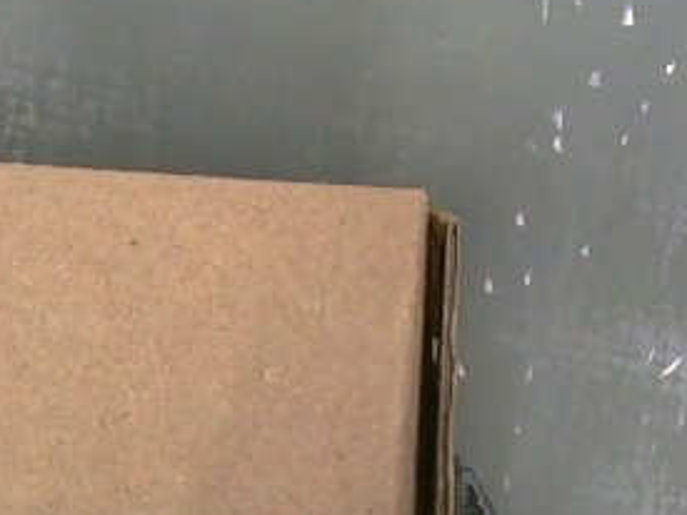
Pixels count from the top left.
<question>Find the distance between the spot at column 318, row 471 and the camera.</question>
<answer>roughly 8.4 cm</answer>
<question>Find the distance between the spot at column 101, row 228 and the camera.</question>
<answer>roughly 9.5 cm</answer>
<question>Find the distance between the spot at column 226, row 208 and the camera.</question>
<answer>roughly 9.5 cm</answer>
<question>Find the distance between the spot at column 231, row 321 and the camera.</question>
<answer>roughly 9.0 cm</answer>
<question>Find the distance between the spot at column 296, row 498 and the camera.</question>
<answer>roughly 8.4 cm</answer>
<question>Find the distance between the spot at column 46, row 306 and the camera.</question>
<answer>roughly 9.3 cm</answer>
